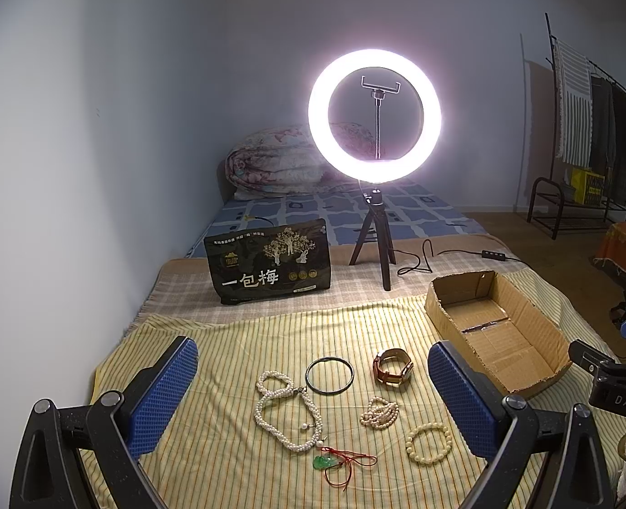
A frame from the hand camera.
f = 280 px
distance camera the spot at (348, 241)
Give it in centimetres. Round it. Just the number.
83

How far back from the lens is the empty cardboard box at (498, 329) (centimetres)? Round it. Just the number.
41

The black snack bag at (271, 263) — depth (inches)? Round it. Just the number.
21

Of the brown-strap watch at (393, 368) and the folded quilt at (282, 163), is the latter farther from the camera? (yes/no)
yes

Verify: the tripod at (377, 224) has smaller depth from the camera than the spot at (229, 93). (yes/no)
yes

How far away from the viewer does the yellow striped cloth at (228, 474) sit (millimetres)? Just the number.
242

